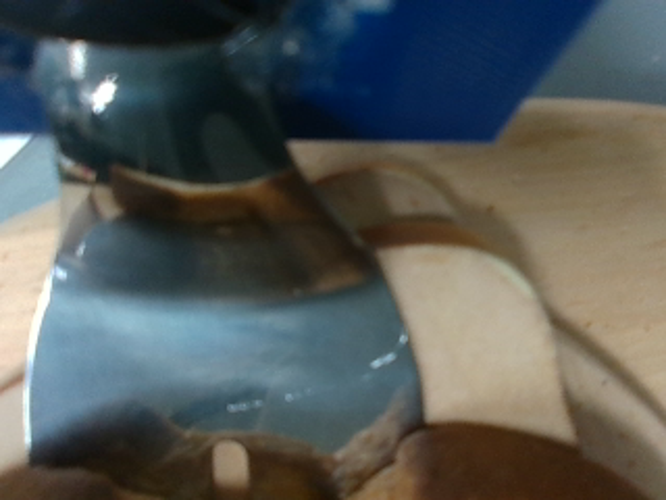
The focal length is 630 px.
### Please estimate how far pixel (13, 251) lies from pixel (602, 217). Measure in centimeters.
8.8 centimeters

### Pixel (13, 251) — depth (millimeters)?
93 millimeters

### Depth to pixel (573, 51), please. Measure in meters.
0.109 meters

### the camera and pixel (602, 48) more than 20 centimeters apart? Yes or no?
no

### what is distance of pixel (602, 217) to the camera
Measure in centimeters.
9.8 centimeters

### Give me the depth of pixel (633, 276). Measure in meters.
0.100 meters

